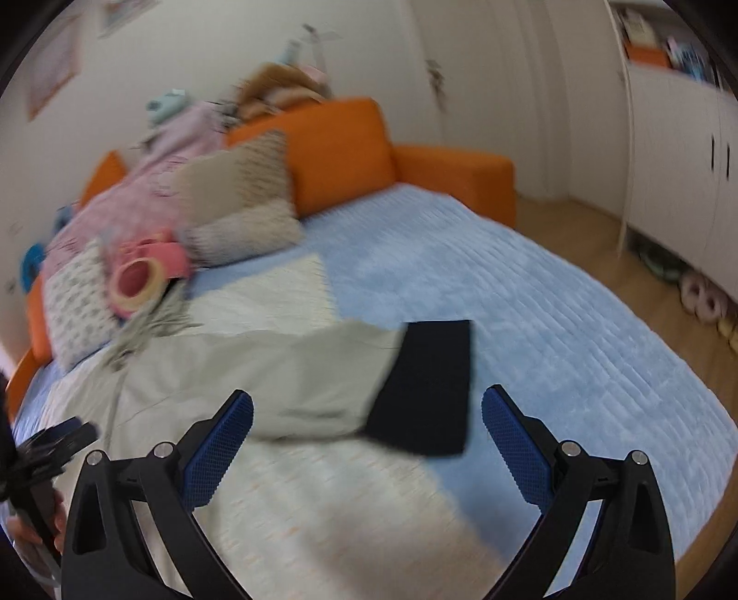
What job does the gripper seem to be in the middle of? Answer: It seems to be handling a piece of clothing laid out on the bed, perhaps to fold it.
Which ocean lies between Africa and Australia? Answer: The Indian Ocean lies between Africa and Australia.
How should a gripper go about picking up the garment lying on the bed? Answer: Pinch the fabric gently and lift slowly
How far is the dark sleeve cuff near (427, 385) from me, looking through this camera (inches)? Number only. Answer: 10.7
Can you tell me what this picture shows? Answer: A black gripper with two blue-padded fingers reaches over a pale garment with a dark end, spread on a bed with blue and cream covers, with pillows, orange cushioning and a white cabinet around it.
